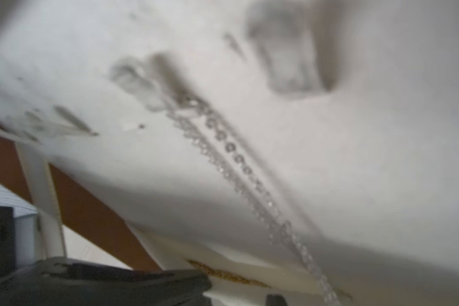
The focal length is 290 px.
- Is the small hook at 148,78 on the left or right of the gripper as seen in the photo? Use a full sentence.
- The small hook at 148,78 lies to the gripper's left.
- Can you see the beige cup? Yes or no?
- No
